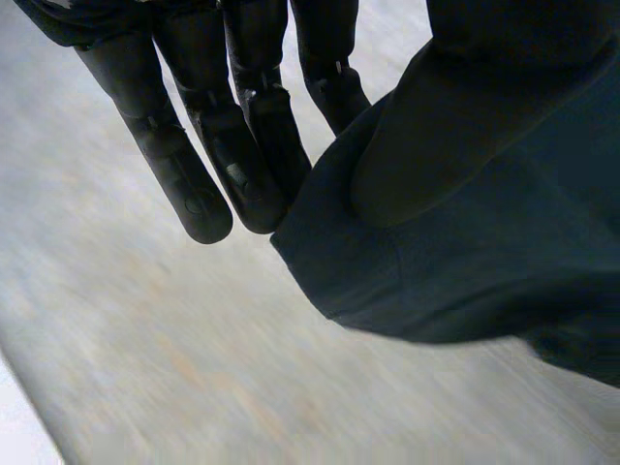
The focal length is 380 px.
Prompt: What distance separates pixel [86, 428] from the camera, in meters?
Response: 0.591 m.

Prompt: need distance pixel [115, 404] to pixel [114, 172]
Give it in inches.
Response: 16.5 in.

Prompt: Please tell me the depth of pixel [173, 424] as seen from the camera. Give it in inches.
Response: 22.5 in.

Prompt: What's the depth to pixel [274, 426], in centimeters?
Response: 54.7 cm.

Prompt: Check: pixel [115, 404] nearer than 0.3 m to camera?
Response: No.

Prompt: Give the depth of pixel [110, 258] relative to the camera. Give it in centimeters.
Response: 67.8 cm.

